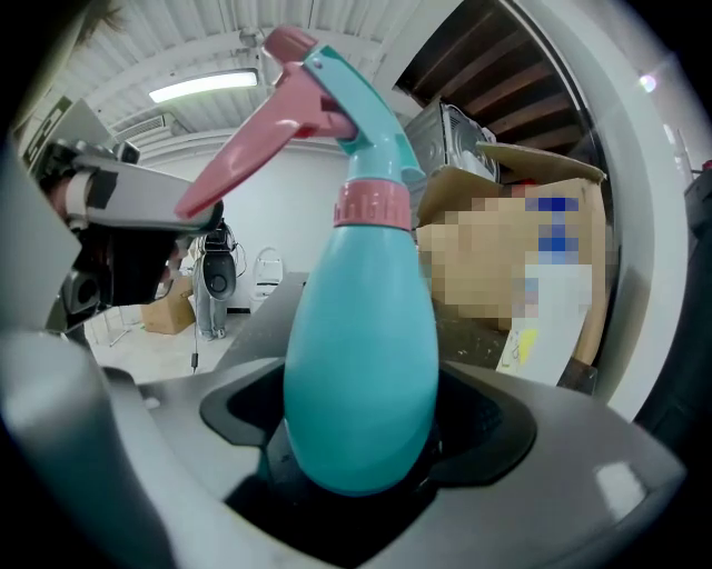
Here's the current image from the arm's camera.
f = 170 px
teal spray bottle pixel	(357, 333)
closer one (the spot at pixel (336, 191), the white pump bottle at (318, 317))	not in the image
